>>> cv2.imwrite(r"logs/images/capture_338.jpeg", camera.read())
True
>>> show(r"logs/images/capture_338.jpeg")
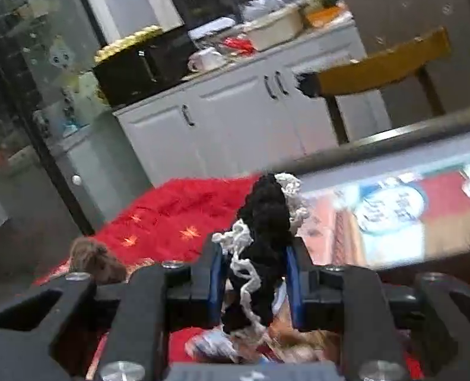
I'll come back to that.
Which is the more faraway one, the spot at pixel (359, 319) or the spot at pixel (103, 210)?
the spot at pixel (103, 210)
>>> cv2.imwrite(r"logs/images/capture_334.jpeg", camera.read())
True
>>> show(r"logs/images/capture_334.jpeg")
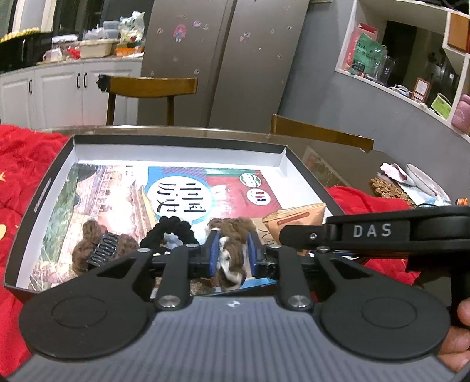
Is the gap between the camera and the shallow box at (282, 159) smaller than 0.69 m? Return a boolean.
true
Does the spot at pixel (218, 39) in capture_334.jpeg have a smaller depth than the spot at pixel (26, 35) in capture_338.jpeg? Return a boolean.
true
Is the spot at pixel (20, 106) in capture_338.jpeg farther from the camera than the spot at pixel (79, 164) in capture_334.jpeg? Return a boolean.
true
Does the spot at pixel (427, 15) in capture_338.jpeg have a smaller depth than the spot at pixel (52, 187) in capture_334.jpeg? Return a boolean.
false
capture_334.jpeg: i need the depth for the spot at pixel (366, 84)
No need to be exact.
0.9 m
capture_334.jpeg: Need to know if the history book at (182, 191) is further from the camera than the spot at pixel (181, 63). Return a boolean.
false
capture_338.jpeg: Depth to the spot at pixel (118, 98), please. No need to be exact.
2.2 m
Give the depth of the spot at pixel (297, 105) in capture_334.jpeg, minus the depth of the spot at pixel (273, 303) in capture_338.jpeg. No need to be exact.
1.2 m
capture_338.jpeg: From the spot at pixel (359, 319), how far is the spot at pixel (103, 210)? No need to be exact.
2.3 m
